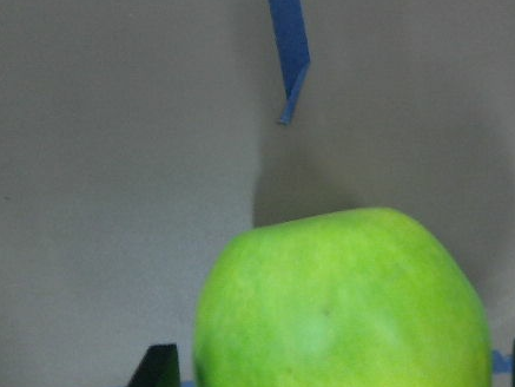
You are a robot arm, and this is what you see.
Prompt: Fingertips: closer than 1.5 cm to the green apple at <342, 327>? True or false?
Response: False

